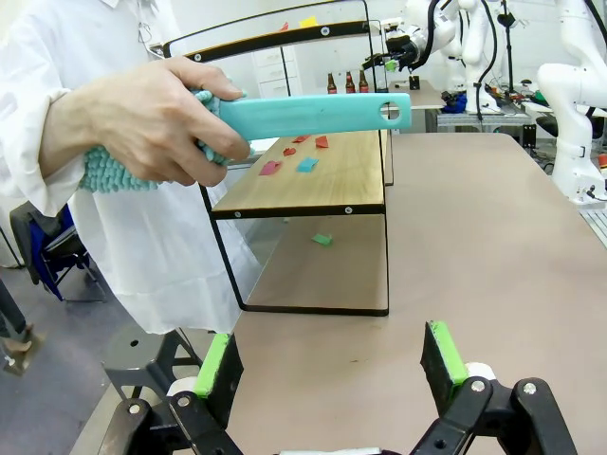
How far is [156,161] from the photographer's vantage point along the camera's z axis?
216 millimetres

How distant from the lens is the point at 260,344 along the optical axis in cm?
41.8

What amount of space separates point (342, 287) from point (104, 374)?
1.54 meters

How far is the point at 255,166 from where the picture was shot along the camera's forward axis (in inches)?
19.64

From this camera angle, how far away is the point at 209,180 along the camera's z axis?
0.760 ft

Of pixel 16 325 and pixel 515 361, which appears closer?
pixel 515 361

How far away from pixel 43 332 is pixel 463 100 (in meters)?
3.11

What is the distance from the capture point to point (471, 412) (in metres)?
0.08

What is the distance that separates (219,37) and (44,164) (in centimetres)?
20.1

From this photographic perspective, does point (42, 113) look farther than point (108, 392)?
No

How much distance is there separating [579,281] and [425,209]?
0.32m

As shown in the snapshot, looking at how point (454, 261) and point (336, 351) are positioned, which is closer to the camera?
point (336, 351)

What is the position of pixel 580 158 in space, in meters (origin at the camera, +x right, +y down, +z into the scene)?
(0.784, -0.213, 0.747)

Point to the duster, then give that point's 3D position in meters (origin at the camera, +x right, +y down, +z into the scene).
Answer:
(303,114), at (-0.002, -0.082, 0.229)

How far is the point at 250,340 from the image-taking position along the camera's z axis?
426 millimetres

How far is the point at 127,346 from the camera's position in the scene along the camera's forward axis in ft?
3.53

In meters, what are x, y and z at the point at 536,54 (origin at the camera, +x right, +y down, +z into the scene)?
(2.486, -1.938, 2.778)

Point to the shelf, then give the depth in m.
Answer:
[303,185], 0.409 m

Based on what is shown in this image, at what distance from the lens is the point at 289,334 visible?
0.43m
